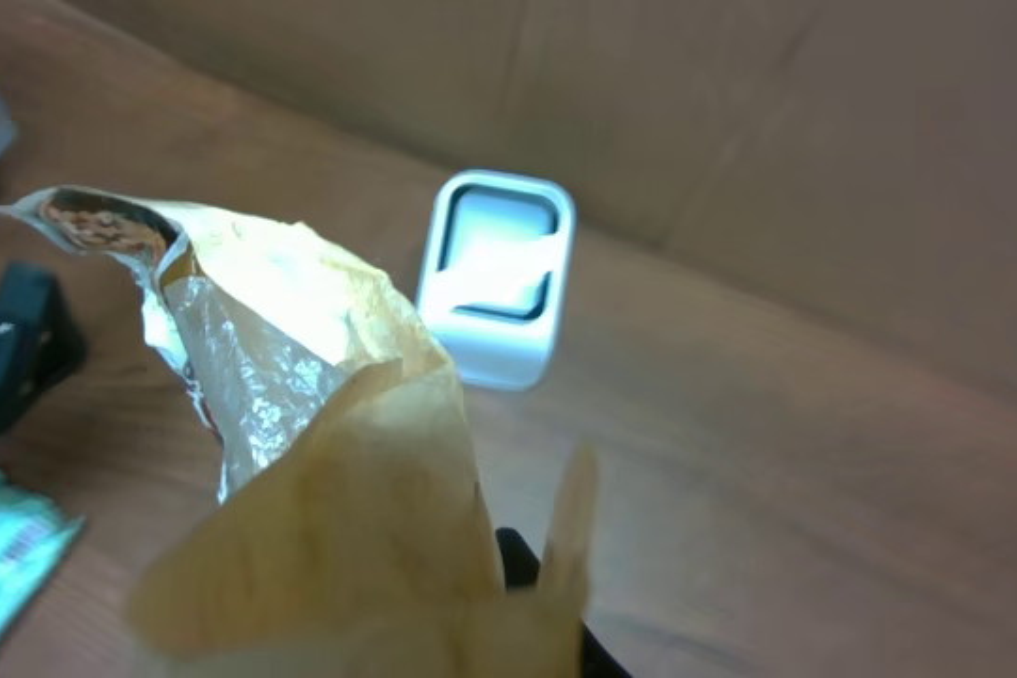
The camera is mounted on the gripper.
the small white box scanner width across:
8.9 cm.
the small white box scanner long side:
14.1 cm.
